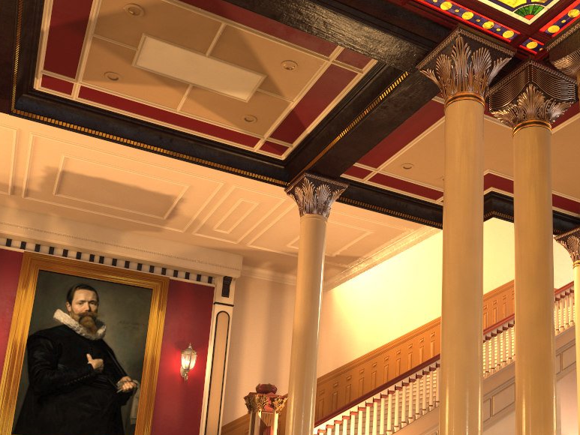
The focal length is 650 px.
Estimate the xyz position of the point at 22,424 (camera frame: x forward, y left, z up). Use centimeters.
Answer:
(1088, 442, -344)

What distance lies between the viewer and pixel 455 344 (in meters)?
5.12

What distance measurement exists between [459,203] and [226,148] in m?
4.05

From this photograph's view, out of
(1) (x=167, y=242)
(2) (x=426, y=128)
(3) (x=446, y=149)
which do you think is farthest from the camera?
(1) (x=167, y=242)

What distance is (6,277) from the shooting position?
38.2 feet

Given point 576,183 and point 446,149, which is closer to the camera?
point 446,149

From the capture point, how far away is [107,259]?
12475 millimetres

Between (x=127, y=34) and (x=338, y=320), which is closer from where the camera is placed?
(x=127, y=34)

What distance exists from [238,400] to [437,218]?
553 centimetres

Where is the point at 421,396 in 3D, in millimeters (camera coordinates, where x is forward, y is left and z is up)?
(12271, -2608, -3469)

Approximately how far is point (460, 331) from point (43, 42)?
5.13 meters

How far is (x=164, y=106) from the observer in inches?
322

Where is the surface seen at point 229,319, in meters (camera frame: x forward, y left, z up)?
(12.87, 1.16, -2.01)

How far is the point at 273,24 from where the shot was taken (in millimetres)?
6706

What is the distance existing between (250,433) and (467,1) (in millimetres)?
5975

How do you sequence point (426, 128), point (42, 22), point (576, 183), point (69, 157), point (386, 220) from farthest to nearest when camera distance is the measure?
point (386, 220)
point (69, 157)
point (576, 183)
point (426, 128)
point (42, 22)

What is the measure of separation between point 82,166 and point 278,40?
4414mm

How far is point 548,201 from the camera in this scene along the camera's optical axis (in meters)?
5.99

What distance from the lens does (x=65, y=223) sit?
1198 cm

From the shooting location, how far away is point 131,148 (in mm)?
9440

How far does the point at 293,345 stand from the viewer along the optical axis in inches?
320

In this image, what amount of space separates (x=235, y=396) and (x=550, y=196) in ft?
27.6

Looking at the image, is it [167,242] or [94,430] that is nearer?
[94,430]
